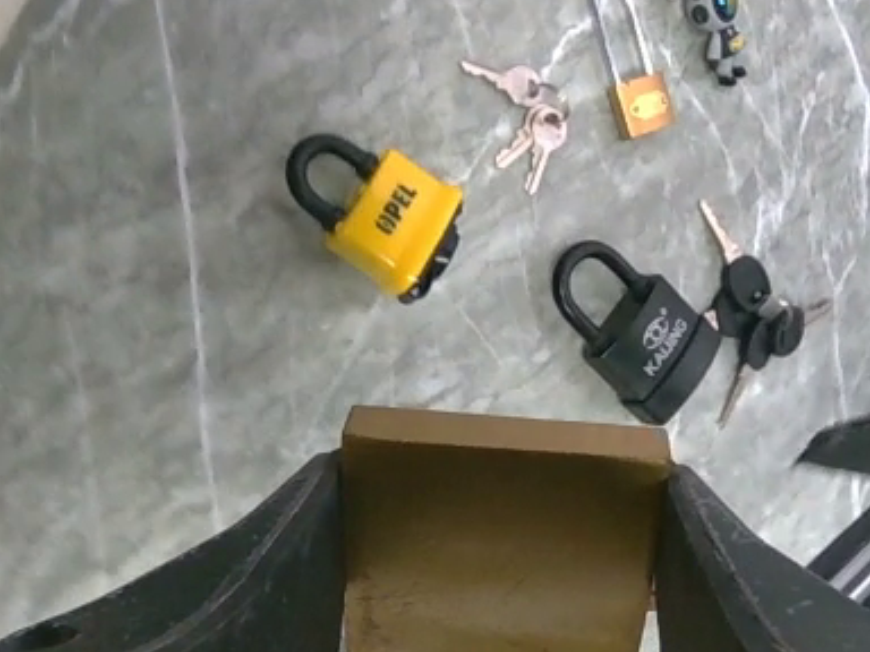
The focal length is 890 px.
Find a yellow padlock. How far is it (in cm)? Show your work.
Location: (395, 232)
Edge pixels: (289, 158), (449, 257)
Size in pixels = √((449 − 289)² + (257 − 158)²) = 188 px
Actual size ≈ 6.9 cm
Distance from the camera = focal length × actual size / size in pixels = 890 × 6.9 / 188 = 32.7 cm
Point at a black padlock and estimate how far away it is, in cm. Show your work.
Location: (655, 345)
Edge pixels: (560, 257), (693, 390)
Size in pixels = √((693 − 560)² + (390 − 257)²) = 188 px
Actual size ≈ 8.8 cm
Distance from the camera = focal length × actual size / size in pixels = 890 × 8.8 / 188 = 41.7 cm
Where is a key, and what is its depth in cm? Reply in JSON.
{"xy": [519, 82], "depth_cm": 39.2}
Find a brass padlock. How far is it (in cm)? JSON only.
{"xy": [640, 100], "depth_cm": 41.7}
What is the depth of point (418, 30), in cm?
36.6
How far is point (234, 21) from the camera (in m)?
0.33
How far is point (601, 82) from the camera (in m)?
0.42
